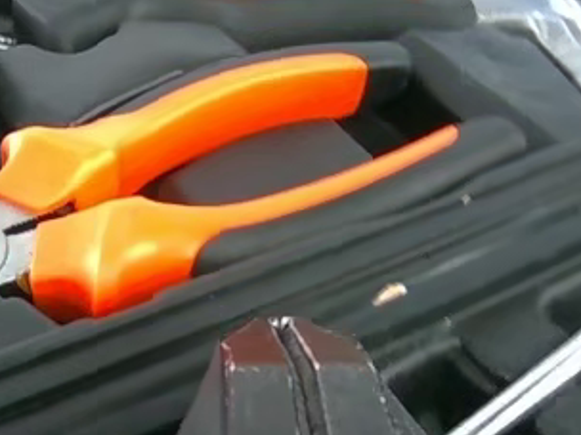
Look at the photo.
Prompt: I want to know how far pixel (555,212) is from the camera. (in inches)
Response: 5.4

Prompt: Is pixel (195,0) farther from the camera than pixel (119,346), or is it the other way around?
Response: pixel (195,0)

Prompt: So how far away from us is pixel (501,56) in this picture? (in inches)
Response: 7.4

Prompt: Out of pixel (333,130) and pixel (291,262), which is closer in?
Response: pixel (291,262)

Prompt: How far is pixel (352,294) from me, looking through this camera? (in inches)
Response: 4.6

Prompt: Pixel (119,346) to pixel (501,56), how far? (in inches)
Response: 5.0

